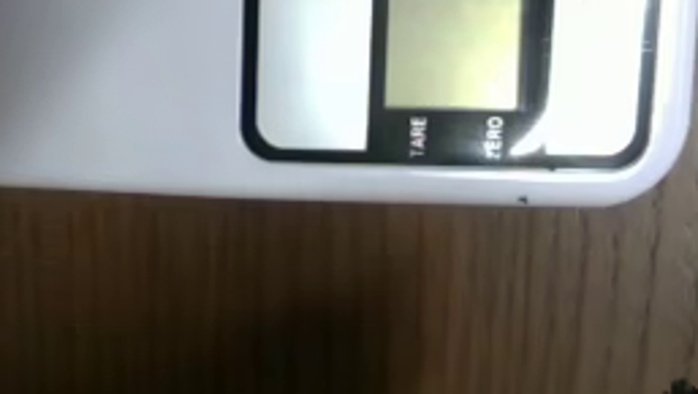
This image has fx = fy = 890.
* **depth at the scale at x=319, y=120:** 12.1 centimeters
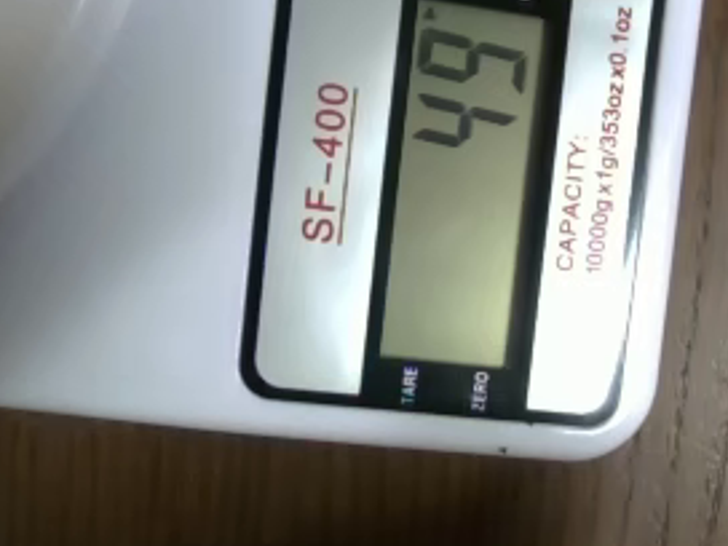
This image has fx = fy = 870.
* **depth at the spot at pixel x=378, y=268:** 12.7 centimeters
